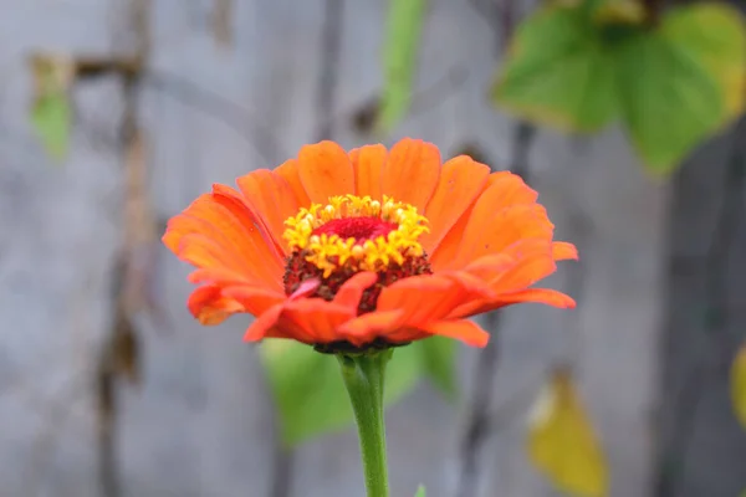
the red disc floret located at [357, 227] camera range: 22 cm
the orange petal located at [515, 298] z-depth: 19 cm
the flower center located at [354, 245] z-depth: 22 cm
